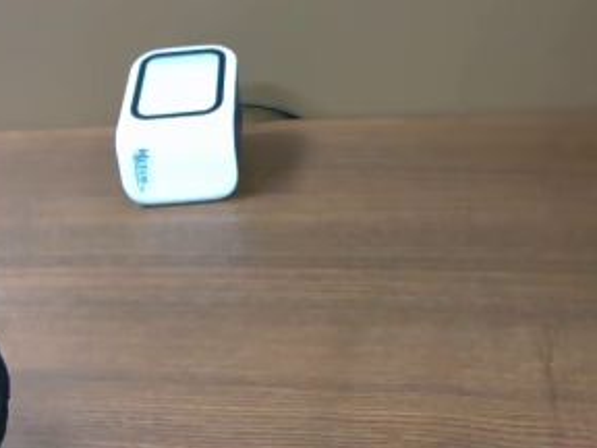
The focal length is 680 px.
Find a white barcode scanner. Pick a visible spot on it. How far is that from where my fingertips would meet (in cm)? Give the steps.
Where the fingertips would meet: at (330, 384), depth ~ 9.5 cm
White barcode scanner: at (183, 125), depth ~ 50.4 cm
Ahead = object depth - fingertip depth = 50.4 - 9.5 = 40.9 cm
Right of the fingertips ~ -11.1 cm
Down from the fingertips ~ -4.3 cm
Total distance = sqrt(ahead**2 + right**2 + down**2) = sqrt(40.9**2 + (-11.1)**2 + (-4.3)**2) = 42.6 cm
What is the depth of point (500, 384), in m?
0.333
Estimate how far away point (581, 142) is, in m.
0.559
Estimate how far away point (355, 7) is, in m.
0.595
